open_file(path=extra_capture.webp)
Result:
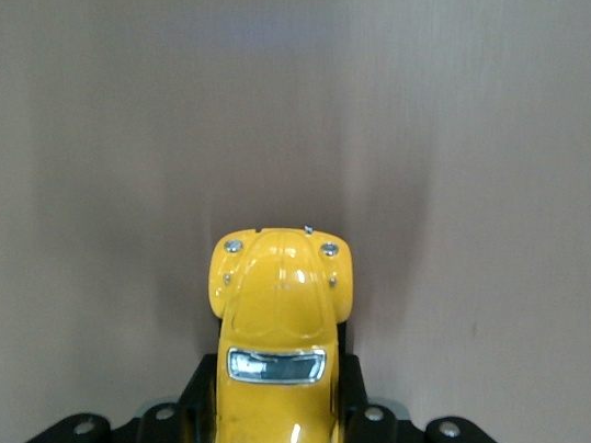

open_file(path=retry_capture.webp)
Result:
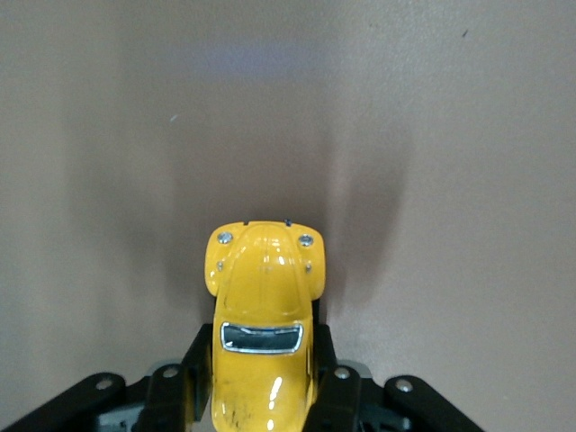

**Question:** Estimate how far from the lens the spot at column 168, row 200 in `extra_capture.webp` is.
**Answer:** 14.8 cm

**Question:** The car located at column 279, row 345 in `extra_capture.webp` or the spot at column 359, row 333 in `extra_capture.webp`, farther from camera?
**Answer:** the spot at column 359, row 333 in `extra_capture.webp`

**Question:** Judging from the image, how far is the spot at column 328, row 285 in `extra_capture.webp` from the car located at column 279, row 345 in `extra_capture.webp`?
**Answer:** 2.3 cm

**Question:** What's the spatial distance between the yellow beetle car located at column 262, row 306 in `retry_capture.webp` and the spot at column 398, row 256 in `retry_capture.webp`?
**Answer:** 6.0 cm

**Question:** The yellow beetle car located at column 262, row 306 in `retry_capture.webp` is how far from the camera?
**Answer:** 12.5 cm

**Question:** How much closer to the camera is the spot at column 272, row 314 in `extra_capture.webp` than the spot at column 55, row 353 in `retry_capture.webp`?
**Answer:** 3.4 cm

